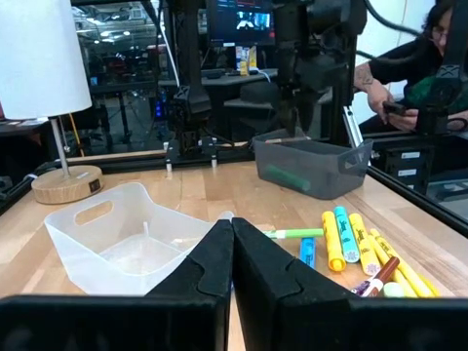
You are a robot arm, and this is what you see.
Q1. Which side of the green marker at (292, 233) are the gripper jaws on in the image, right or left?
A1. left

Q2. Quick question: if the gripper goes left, does it move away from the yellow marker at (330, 223)?
A2. yes

Q3. Is the yellow highlighter at (420, 289) located right or left of the gripper in the camera view?
A3. right

Q4. In the wrist camera image, does the yellow highlighter at (420, 289) need to be moved right or left to be at the teal marker at (349, 243)?
A4. left

Q5. If you start at the yellow marker at (330, 223) and move toward the yellow highlighter at (420, 289) in the picture, do you go down or up?
A5. down

